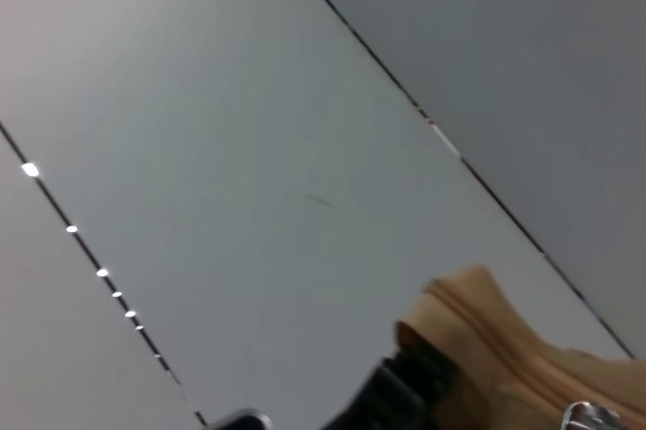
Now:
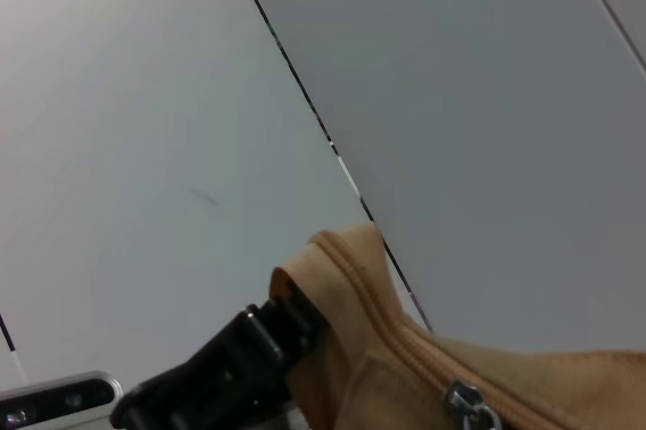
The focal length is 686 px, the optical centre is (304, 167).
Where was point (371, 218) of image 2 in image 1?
[484, 185]
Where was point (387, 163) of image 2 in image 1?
[489, 127]
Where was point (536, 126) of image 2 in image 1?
[641, 61]
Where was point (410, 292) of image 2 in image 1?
[540, 252]
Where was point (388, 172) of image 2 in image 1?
[492, 136]
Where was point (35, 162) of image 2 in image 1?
[154, 198]
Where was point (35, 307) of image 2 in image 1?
[183, 333]
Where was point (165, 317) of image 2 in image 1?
[303, 321]
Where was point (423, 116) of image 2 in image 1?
[517, 74]
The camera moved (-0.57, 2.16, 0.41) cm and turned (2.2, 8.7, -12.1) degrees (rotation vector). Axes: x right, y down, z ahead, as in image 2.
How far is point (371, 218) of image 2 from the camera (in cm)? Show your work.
In image 1: (484, 185)
Lens distortion: small
Corrected for the turn = (484, 185) rotated by (-2.2, -8.7, 12.1) degrees = (367, 236)
Disparity in y = 236 - 218 = 18 px
Pixels from centre = 236 - 167 = 69 px
Depth = (focal length * move down - pixels from centre * move ahead) / disparity = (686 * 2.16 - 69 * 0.41) / 18 = (1481.76 - 28.29) / 18 = 1453.47 / 18 = 80.7 cm
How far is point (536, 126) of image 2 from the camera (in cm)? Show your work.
In image 1: (641, 61)
Lens distortion: small
Corrected for the turn = (641, 61) rotated by (-2.2, -8.7, 12.1) degrees = (530, 151)
Disparity in y = 151 - 126 = 25 px
Pixels from centre = 151 - 167 = -16 px
Depth = (focal length * move down - pixels from centre * move ahead) / disparity = (686 * 2.16 - (-16) * 0.41) / 25 = (1481.76 - (-6.56)) / 25 = 1488.32 / 25 = 59.5 cm
